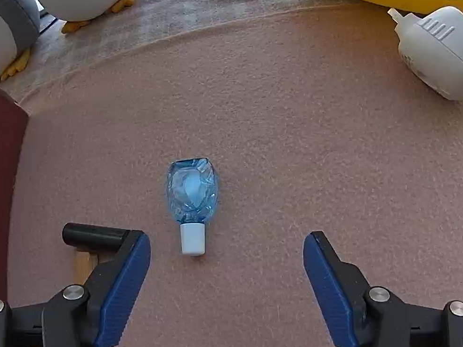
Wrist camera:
Query: How much jaw opening does the bottle located at (193, 197) require?
a) 1 inch b) 2 inches c) 4 inches
Result: a
Query: Range to the black cylinder located at (94, 235)?
a) 1 inch b) 6 inches c) 3 inches d) 14 inches
Result: b
Query: camera to the bottle located at (193, 197) distance pls
a) 11 inches b) 6 inches
Result: b
